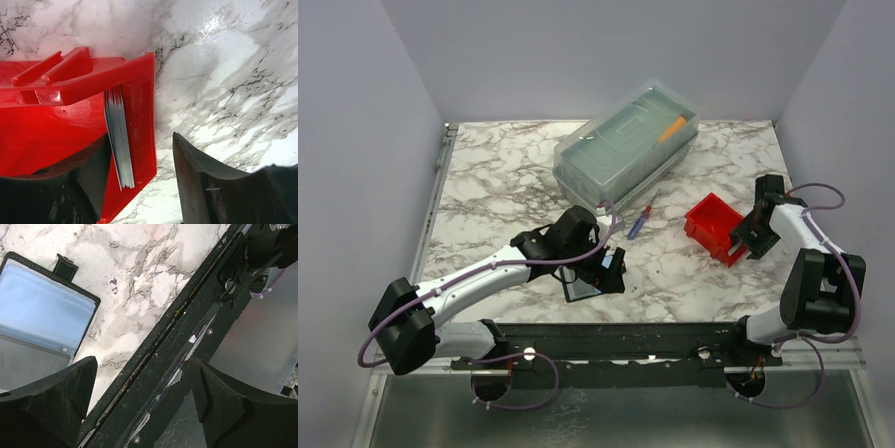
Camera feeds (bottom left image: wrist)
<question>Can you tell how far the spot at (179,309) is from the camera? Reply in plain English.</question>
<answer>The range from the camera to the spot at (179,309) is 31.9 cm.</answer>
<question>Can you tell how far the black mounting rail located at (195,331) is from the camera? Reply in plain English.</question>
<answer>The range from the camera to the black mounting rail located at (195,331) is 34.5 cm.</answer>
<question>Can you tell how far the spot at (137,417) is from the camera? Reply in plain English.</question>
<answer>The range from the camera to the spot at (137,417) is 31.4 cm.</answer>
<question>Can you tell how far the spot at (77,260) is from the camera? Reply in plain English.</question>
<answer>The range from the camera to the spot at (77,260) is 21.7 cm.</answer>
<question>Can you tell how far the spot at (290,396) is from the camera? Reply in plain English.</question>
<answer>The range from the camera to the spot at (290,396) is 58.8 cm.</answer>
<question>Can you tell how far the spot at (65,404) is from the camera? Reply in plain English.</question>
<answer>The range from the camera to the spot at (65,404) is 9.6 cm.</answer>
